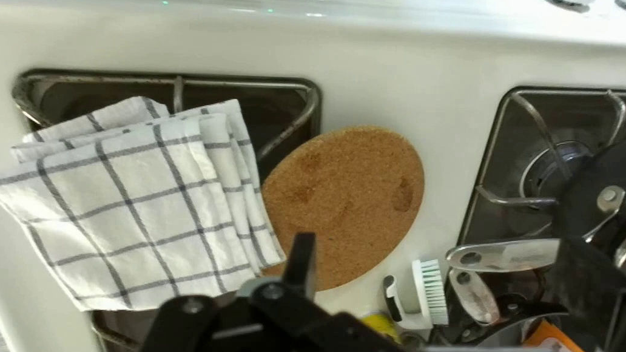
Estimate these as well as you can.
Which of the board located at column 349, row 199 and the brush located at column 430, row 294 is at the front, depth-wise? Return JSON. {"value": "board"}
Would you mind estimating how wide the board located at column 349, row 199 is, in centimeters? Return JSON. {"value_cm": 13.7}
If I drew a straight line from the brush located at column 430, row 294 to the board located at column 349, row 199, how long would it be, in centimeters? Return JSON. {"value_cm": 19.9}
